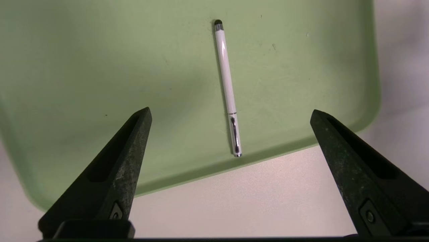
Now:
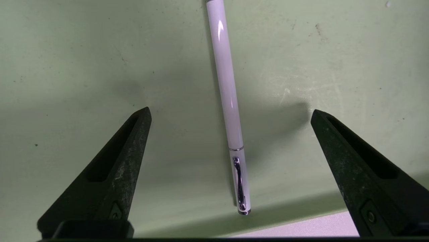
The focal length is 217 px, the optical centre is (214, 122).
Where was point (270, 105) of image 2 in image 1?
[250, 88]
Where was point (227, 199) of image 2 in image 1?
[226, 149]
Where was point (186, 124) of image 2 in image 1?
[202, 100]
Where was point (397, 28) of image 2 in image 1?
[314, 47]
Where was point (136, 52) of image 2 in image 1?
[174, 57]
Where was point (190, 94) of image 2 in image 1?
[205, 82]
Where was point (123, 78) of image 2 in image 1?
[166, 72]
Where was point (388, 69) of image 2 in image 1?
[312, 68]
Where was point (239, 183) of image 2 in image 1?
[235, 135]
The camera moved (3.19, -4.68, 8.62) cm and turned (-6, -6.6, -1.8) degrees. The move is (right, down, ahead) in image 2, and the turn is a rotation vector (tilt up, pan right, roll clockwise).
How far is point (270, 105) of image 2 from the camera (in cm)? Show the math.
In image 1: (250, 88)
Lens distortion: small
Corrected for the turn = (250, 88) rotated by (6, 6.6, 1.8) degrees = (279, 65)
Shift in y = 65 - 105 = -40 px
Pixels from centre = 65 - 122 = -57 px
Depth = (focal length * move down - pixels from centre * move ahead) / shift = (217 * (-4.68) - (-57) * 8.62) / (-40) = (-1015.56 - (-491.34)) / (-40) = -524.22 / (-40) = 13.1 cm
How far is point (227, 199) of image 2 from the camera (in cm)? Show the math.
In image 1: (226, 149)
Lens distortion: small
Corrected for the turn = (226, 149) rotated by (6, 6.6, 1.8) degrees = (251, 127)
Shift in y = 127 - 199 = -72 px
Pixels from centre = 127 - 122 = 5 px
Depth = (focal length * move down - pixels from centre * move ahead) / shift = (217 * (-4.68) - 5 * 8.62) / (-72) = (-1015.56 - 43.1) / (-72) = -1058.66 / (-72) = 14.7 cm
